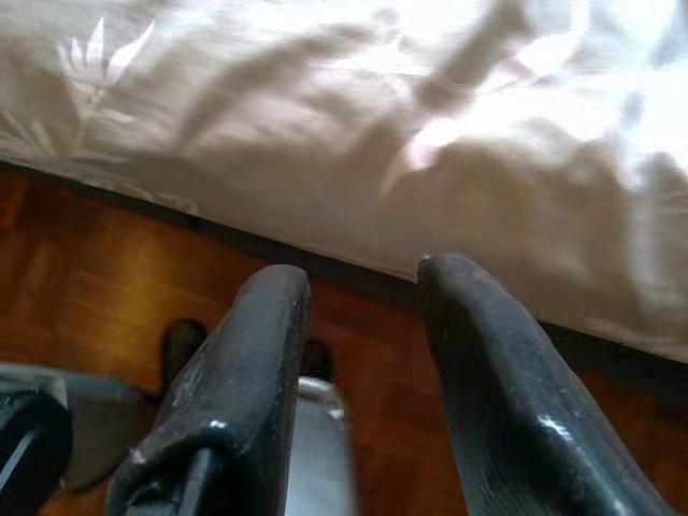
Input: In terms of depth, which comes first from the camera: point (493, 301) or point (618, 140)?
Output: point (493, 301)
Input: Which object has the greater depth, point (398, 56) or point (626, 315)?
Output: point (626, 315)
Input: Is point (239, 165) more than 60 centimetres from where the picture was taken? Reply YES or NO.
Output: NO
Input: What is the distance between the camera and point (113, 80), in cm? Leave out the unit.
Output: 26.1
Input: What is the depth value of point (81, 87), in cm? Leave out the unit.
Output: 26.6
